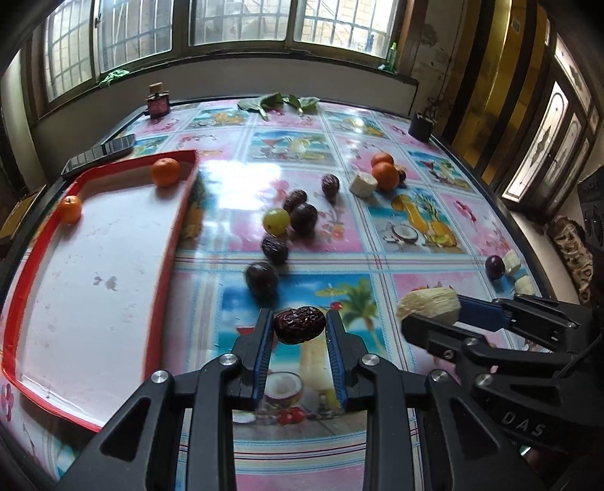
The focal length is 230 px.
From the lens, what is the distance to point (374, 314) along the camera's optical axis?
17.4 centimetres

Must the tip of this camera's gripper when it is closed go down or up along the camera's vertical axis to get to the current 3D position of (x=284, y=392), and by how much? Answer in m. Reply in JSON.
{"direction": "down", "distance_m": 0.053}

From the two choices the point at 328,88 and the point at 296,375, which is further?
the point at 328,88

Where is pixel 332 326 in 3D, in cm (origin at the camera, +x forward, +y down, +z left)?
(10.6, 3.3, -1.6)

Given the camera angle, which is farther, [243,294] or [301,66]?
[301,66]

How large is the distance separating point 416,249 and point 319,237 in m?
0.105

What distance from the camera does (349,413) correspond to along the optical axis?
12.3 centimetres

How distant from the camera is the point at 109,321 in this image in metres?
0.134

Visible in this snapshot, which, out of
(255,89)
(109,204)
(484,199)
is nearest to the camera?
(109,204)

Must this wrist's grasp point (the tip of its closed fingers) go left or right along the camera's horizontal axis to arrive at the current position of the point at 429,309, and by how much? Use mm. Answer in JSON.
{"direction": "right", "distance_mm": 78}

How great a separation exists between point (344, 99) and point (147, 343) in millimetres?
1387

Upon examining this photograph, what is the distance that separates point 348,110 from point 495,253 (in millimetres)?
466

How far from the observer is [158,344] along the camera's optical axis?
0.126 metres

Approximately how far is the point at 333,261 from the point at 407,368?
0.110m

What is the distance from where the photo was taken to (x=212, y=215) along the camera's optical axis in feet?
0.721

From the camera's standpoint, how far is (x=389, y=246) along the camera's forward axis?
221 mm

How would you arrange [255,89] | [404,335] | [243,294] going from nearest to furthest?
[404,335]
[243,294]
[255,89]

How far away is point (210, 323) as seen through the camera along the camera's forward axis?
0.506ft

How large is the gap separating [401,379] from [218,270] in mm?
157

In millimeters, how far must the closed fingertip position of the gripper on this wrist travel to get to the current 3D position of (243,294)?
60

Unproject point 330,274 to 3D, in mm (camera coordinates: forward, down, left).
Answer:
(192, 16, -26)

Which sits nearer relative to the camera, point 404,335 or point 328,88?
point 404,335

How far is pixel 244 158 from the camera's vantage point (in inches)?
11.57

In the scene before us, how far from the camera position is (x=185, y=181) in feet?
0.809

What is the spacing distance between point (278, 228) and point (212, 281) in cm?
7.2

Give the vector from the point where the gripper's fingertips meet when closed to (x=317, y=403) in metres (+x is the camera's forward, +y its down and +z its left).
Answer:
(-0.004, 0.059, -0.012)

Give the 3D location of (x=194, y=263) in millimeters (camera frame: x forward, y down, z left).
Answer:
(184, 6, 89)
